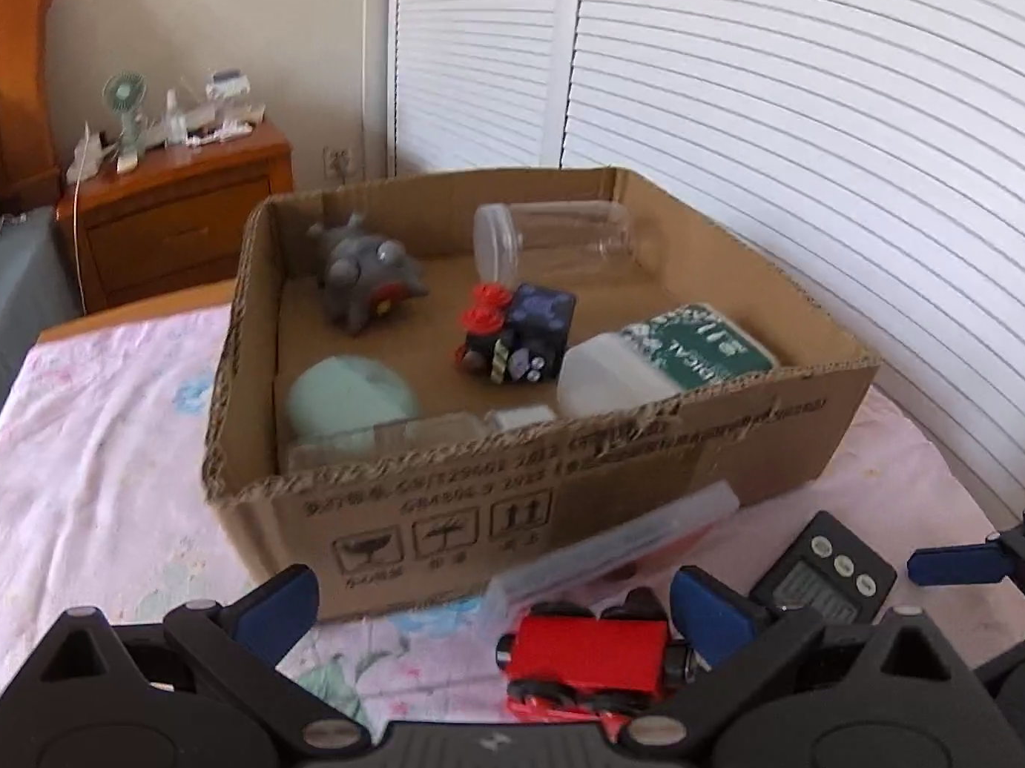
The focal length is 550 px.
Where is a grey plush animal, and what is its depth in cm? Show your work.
Pixel: (363, 276)
Edges: (321, 287), (399, 242)
Size in pixels = √((399 − 321)² + (287 − 242)²) = 90 px
Real size ≈ 4.8 cm
Depth = focal length × real size / size in pixels = 550 × 4.8 / 90 = 29.3 cm
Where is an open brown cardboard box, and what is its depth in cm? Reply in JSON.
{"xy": [575, 476], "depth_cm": 16.6}
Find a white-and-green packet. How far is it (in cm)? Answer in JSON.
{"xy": [665, 358], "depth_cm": 21.2}
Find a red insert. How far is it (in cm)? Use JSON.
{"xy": [612, 547], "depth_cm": 15.5}
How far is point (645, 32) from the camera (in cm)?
49.0
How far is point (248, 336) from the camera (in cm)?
20.6
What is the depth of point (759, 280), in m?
0.253
